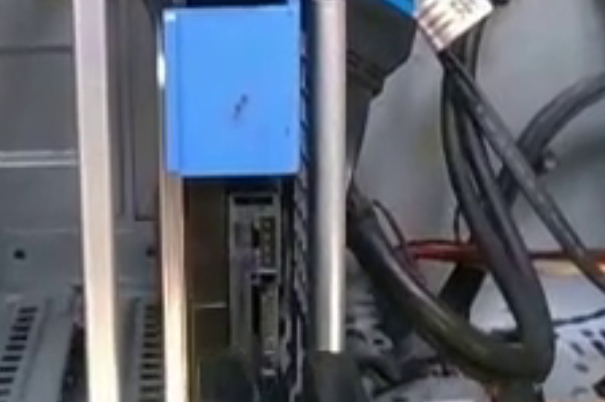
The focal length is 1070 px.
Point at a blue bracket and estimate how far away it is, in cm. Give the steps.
Position in the image: (233, 55)
Opposite edges: (232, 6), (232, 176)
Size in the image = 176 − 6 = 170 px
Physical size ≈ 2.7 cm
Depth = focal length × physical size ÷ size in the image = 1070 × 2.7 ÷ 170 = 17.0 cm
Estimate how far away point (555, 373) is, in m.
0.31
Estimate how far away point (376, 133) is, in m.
0.33
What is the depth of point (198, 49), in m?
0.16
